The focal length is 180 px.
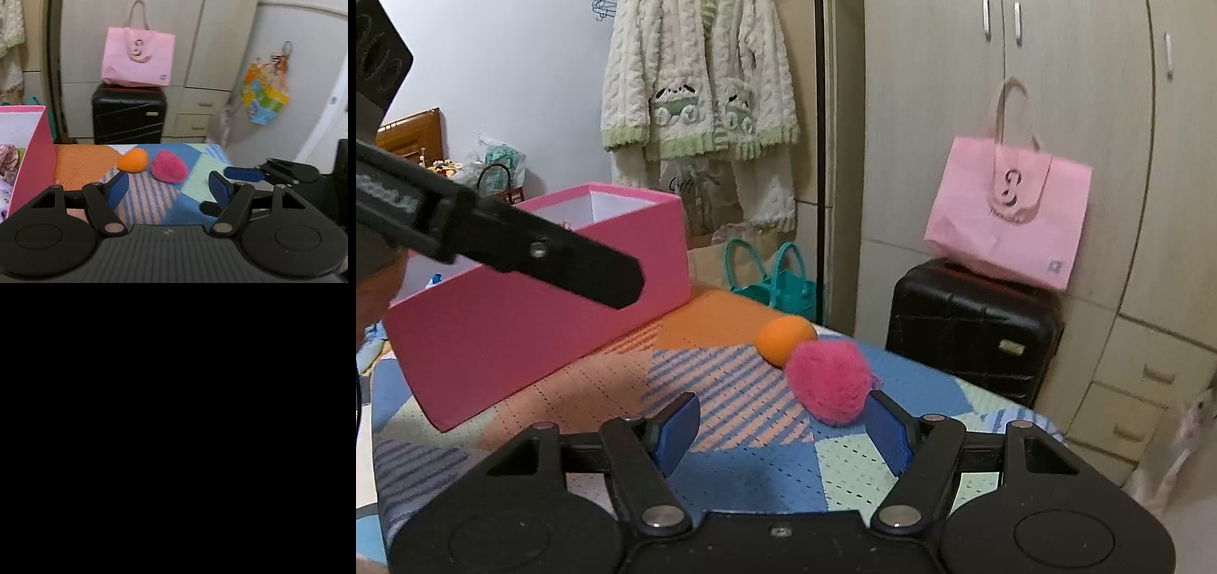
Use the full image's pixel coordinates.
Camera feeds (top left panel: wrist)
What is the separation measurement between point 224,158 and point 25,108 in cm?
38.5

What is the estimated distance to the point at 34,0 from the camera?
53.1cm

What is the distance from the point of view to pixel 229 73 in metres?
1.061

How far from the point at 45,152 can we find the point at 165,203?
193 millimetres

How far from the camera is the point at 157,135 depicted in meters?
0.914

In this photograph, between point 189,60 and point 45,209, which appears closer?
point 45,209

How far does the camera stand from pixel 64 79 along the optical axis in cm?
80.7

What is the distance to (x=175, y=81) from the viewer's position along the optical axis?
1.007 metres

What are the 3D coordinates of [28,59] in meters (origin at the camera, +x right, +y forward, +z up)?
(-0.850, 0.747, 0.463)

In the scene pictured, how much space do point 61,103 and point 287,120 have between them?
122.6cm

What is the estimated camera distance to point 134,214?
9.64 inches

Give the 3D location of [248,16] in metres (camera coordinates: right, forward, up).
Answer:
(0.445, 0.828, 0.718)

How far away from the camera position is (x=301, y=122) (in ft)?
2.085

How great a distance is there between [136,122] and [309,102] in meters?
0.767

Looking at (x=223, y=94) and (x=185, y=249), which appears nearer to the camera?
(x=185, y=249)

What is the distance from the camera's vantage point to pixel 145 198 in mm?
271

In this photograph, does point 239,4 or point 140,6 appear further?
point 239,4

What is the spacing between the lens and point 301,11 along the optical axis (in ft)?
1.760

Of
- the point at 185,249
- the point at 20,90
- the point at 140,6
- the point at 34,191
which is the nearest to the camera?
the point at 185,249

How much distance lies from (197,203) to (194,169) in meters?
0.077

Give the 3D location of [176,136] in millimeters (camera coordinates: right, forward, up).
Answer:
(16, 1287, 36)

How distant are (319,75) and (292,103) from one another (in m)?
0.187

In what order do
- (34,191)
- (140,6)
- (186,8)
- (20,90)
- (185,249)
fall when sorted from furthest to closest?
(20,90), (186,8), (140,6), (34,191), (185,249)
